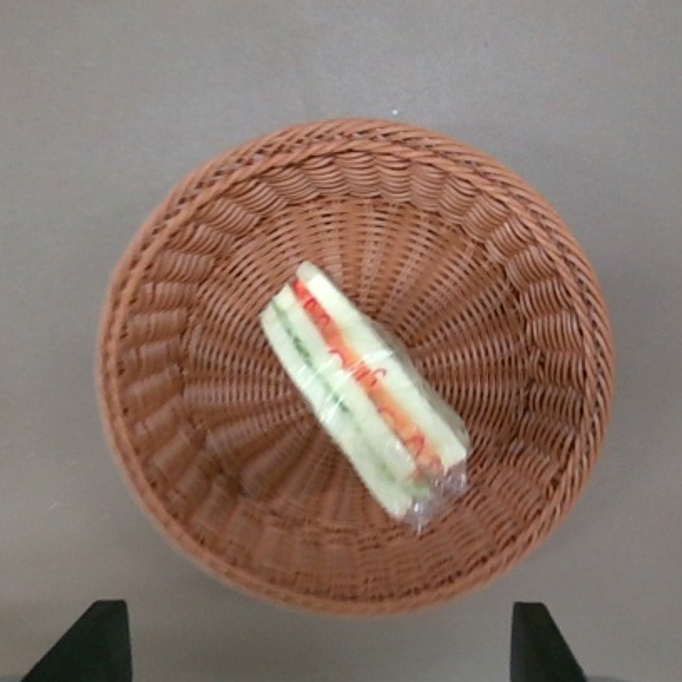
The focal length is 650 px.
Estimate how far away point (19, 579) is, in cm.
46.5
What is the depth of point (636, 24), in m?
0.36
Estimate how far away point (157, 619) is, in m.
0.48
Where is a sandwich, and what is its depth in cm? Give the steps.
Position in the image: (363, 395)
Endpoints: (325, 428), (409, 359)
Span in pixels = √((409 − 325)² + (428 − 359)²) = 109 px
Physical span ≈ 5.5 cm
Depth = focal length × physical span ÷ span in pixels = 650 × 5.5 ÷ 109 = 32.8 cm
